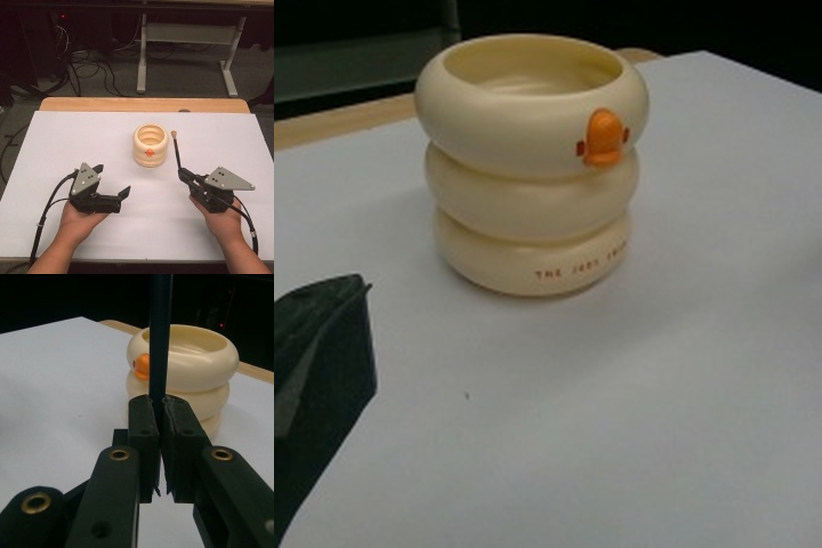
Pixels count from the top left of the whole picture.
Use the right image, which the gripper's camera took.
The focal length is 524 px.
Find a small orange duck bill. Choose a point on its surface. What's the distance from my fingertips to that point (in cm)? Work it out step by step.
Where the fingertips would meet: at (614, 307), depth ~ 11.4 cm
Small orange duck bill: at (604, 136), depth ~ 20.0 cm
Forward = object depth - fingertip depth = 20.0 - 11.4 = 8.6 cm
Right of the fingertips ~ 0.4 cm
Down from the fingertips ~ -6.0 cm
Total distance = sqrt(forward**2 + right**2 + down**2) = sqrt(8.6**2 + 0.4**2 + (-6.0)**2) = 10.5 cm
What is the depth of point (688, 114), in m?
0.449
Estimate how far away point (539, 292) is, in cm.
24.6
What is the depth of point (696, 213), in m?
0.327
